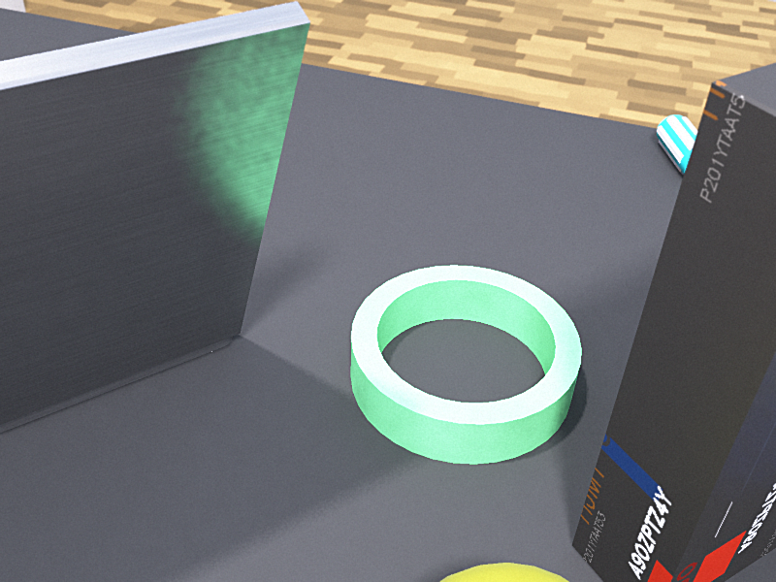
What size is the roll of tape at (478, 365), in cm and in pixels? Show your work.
Actual size ~ 9.4 cm
Endpoints: (351, 365), (579, 365)
Size in pixels = 579 - 351 = 228 px
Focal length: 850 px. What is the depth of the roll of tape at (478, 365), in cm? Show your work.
Depth = focal length * actual size / size in pixels = 850 * 9.4 / 228 = 35.0 cm
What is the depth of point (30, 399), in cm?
33.3
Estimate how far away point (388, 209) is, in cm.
47.6
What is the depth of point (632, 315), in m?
0.414
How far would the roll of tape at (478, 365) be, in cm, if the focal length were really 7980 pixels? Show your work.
Depth = focal length * actual size / size in pixels = 7980 * 9.4 / 228 = 329.0 cm
